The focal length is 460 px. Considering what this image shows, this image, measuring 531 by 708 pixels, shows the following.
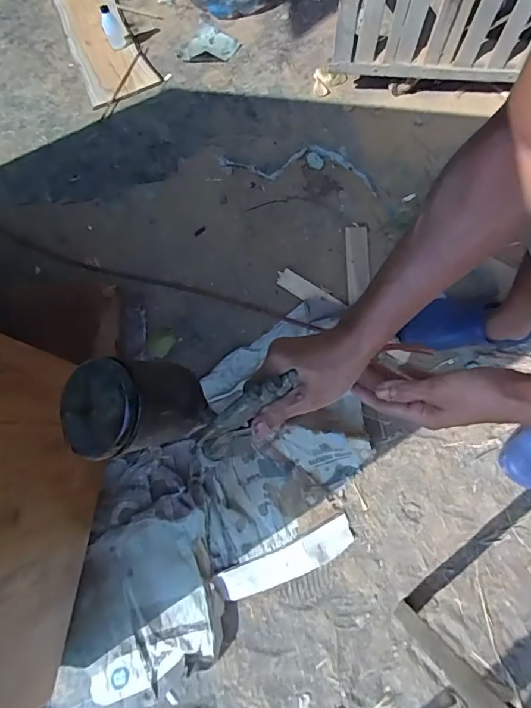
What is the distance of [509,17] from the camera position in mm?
818

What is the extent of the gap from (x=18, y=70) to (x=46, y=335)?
0.734 meters

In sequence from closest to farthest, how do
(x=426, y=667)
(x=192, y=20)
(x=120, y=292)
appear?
(x=426, y=667), (x=120, y=292), (x=192, y=20)

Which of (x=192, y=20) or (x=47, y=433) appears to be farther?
(x=192, y=20)

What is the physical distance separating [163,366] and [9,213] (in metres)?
0.840

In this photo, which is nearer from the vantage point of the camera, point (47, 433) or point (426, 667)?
point (47, 433)

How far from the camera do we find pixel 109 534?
36.51 inches

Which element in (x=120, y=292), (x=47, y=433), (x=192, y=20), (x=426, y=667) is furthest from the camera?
(x=192, y=20)

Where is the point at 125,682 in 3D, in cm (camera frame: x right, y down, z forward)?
(-23.1, 52.4, 88.2)

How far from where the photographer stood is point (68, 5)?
45.24 inches

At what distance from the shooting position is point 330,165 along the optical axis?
1026 millimetres

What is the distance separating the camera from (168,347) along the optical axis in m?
1.013

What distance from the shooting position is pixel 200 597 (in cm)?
90.2

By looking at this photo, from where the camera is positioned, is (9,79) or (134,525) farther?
(9,79)

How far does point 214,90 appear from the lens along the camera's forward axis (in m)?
1.064

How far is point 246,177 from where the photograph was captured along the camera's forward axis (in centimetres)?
103.8

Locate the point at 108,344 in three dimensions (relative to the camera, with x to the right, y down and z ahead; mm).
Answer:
(-338, -34, 1012)

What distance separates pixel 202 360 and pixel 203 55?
77.6 cm

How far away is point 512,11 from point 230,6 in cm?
69.2

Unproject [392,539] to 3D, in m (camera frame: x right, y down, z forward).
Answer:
(0.239, 0.328, 0.938)

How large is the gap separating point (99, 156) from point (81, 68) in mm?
296

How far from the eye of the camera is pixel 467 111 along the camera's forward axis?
1009 mm

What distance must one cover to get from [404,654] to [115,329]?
0.798 metres
